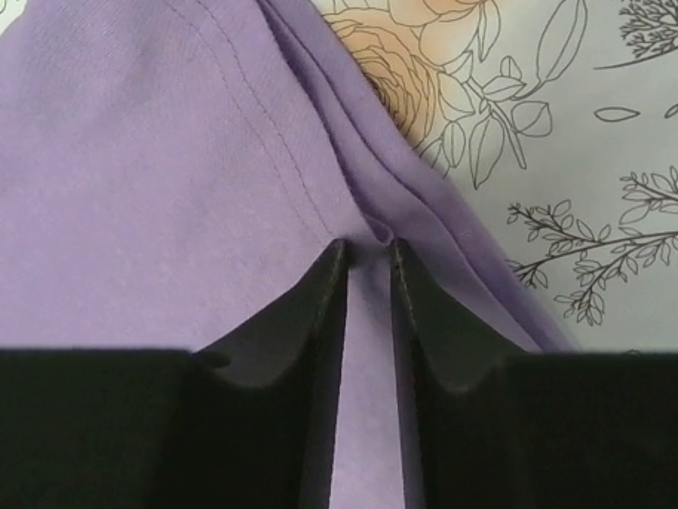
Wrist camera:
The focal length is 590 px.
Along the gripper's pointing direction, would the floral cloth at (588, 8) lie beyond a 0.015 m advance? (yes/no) yes
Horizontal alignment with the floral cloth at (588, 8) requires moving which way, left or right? right
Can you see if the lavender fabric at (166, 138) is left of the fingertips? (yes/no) yes
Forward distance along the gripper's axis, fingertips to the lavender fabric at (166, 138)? 1.4 in
